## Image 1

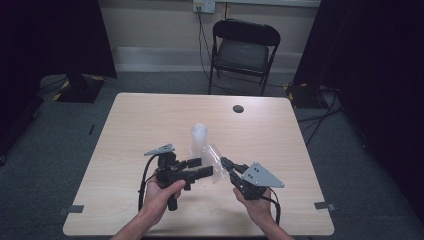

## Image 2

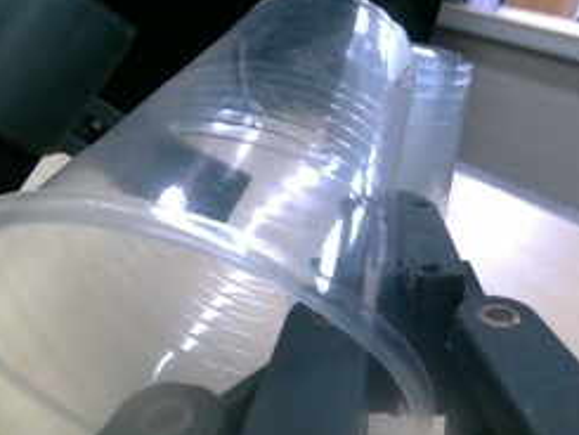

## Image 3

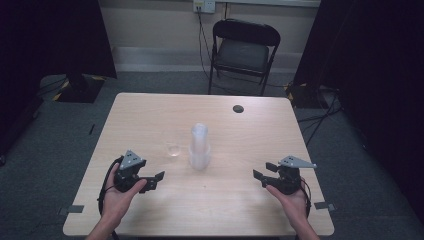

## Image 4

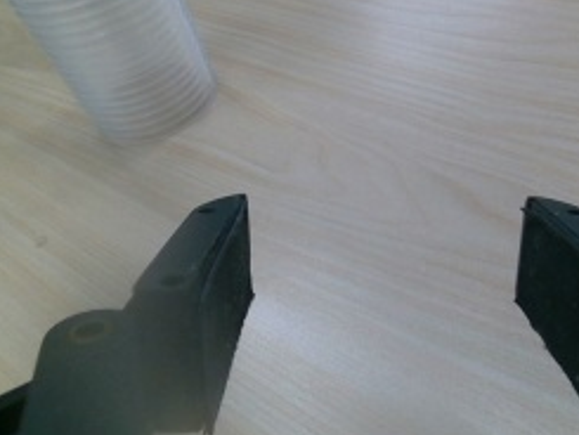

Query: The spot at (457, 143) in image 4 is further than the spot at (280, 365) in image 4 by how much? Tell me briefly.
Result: 1.6 in behind.
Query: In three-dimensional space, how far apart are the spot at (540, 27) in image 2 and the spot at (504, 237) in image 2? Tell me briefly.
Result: Estimated: 47.7 in.
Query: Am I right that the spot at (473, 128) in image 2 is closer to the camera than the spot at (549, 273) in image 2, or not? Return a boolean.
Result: False
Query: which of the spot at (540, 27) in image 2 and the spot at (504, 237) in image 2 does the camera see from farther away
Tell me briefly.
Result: That's the spot at (540, 27) in image 2.
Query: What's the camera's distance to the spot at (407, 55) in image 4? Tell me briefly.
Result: 10.4 in.
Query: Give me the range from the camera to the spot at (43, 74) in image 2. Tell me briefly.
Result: Depth: 3.0 in.
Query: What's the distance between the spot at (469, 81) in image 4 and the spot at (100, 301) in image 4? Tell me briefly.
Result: Just about 7.5 in.
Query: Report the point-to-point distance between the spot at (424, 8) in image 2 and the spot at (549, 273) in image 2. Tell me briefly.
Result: Best guess: 43.1 in.
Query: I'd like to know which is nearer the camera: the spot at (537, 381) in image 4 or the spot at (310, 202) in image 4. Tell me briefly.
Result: Pretty sure it's the spot at (537, 381) in image 4.
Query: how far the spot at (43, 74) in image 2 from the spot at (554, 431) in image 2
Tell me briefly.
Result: The distance is about 3.1 in.
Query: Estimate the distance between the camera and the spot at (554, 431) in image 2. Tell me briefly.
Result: It's about 1.9 in away.
